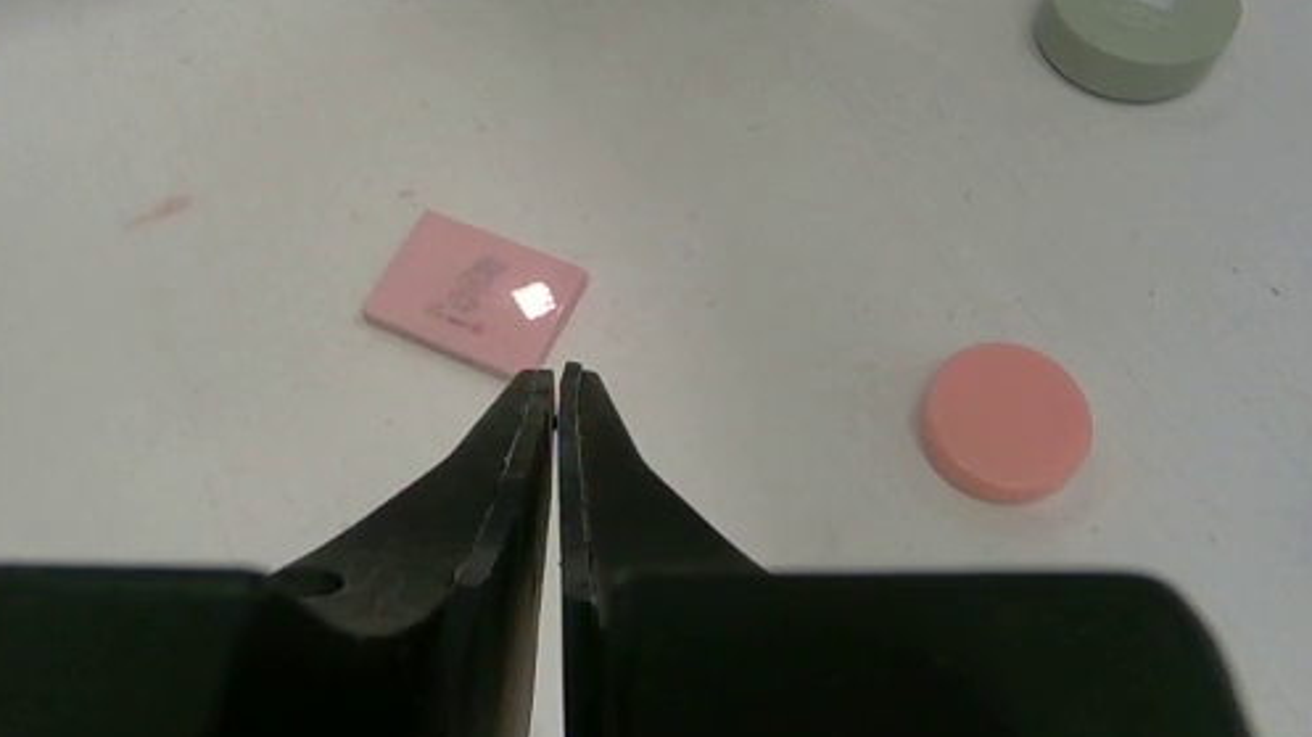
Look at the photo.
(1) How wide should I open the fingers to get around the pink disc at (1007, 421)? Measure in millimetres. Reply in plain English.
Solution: The true width of the pink disc at (1007, 421) is 57 mm.
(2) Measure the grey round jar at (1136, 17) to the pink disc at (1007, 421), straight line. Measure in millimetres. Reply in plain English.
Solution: From the grey round jar at (1136, 17) to the pink disc at (1007, 421) it is 191 mm.
